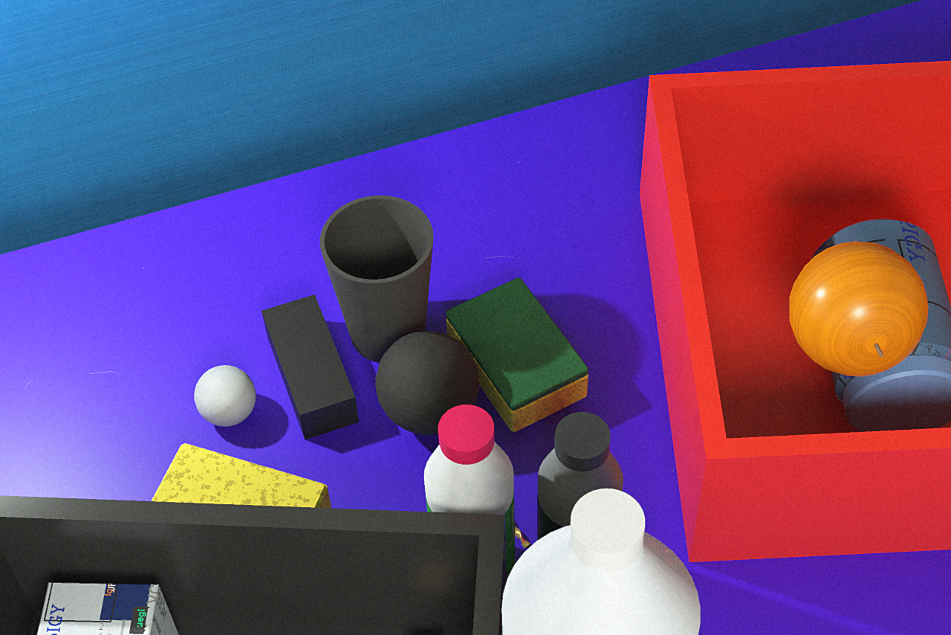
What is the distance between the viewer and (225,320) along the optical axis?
3.614 feet

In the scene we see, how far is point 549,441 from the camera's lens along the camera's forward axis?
3.397 feet

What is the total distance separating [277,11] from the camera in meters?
1.237

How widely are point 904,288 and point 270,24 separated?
0.564 metres

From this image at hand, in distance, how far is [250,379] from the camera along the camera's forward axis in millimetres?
1037

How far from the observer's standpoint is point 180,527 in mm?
872

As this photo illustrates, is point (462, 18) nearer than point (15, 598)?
No

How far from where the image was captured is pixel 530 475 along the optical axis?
1.020 meters

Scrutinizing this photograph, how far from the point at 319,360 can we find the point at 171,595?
18.6 centimetres

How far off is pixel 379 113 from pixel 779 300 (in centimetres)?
42.6

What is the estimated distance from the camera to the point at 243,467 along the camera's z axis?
0.989 meters

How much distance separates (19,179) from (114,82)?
120 millimetres

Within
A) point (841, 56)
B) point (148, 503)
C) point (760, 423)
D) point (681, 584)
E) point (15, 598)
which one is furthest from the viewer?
point (841, 56)

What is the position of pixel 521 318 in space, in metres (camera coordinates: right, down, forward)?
(0.031, 0.001, 1.055)

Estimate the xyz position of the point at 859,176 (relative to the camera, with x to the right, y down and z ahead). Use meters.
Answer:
(0.273, -0.100, 1.135)

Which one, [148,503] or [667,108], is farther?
[667,108]

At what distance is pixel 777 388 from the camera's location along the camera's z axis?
1052 millimetres
